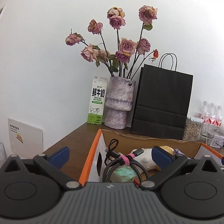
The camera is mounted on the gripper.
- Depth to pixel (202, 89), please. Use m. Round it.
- Close to 0.62 metres.
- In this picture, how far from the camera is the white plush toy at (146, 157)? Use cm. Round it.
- I'd say 26 centimetres.
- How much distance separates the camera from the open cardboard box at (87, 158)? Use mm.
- Roughly 178 millimetres.
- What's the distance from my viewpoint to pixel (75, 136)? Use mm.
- Around 435 millimetres.
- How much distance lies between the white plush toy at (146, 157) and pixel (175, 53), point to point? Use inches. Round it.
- Somewhere around 25 inches.
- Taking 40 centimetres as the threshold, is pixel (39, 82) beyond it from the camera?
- yes
